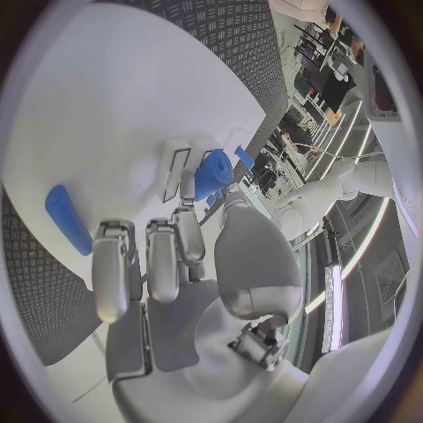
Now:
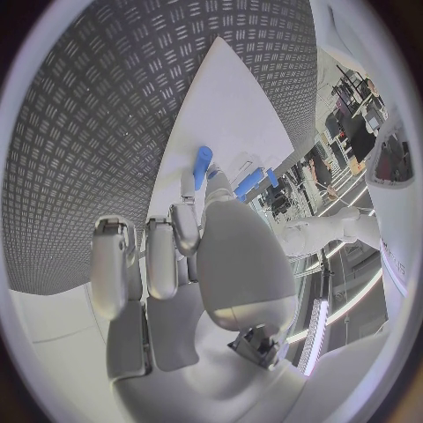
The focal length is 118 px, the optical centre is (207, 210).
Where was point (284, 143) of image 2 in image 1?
[246, 104]
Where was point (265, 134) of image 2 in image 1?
[198, 92]
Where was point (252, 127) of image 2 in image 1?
[151, 86]
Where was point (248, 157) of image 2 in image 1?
[179, 143]
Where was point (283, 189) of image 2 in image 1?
[267, 164]
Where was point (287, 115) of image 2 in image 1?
[231, 49]
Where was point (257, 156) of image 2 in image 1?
[205, 135]
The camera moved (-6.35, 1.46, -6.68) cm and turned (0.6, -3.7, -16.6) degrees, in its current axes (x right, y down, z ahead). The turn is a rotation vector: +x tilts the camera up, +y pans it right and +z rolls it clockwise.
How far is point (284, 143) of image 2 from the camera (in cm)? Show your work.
In image 1: (246, 104)
Lens distortion: too large to triangulate
Depth ≈ 20.2 cm
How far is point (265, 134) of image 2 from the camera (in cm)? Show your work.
In image 1: (198, 92)
Lens distortion: too large to triangulate
Depth ≈ 14.2 cm
